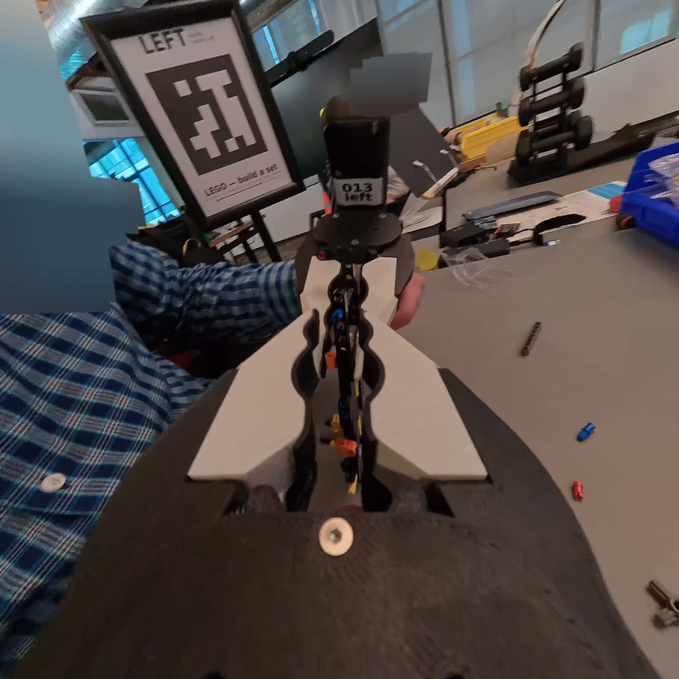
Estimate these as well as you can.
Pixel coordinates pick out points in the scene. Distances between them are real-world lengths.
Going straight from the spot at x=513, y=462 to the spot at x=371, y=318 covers 0.073m.
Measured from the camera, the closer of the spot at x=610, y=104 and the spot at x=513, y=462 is the spot at x=513, y=462.
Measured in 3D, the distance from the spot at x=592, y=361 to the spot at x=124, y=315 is 0.464m.
